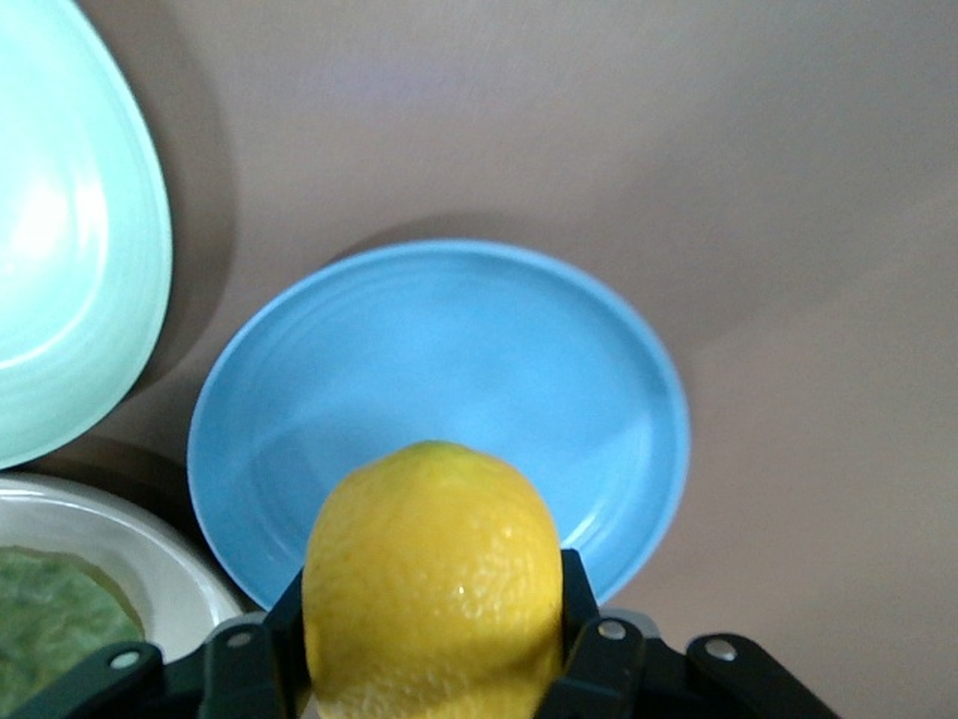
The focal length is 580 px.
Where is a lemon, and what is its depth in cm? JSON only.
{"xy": [434, 568], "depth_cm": 11.3}
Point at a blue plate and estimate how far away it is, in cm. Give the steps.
Location: (484, 345)
Edge pixels: (193, 425), (687, 418)
Apparent span = √((687 − 193)² + (425 − 418)²) = 494 px
True span ≈ 19.3 cm
Distance = focal length × true span / apparent span = 580 × 19.3 / 494 = 22.7 cm
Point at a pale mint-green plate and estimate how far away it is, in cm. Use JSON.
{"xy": [84, 210], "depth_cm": 18.9}
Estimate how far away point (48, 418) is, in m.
0.216
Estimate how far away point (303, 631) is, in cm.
12.3
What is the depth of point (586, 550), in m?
0.266
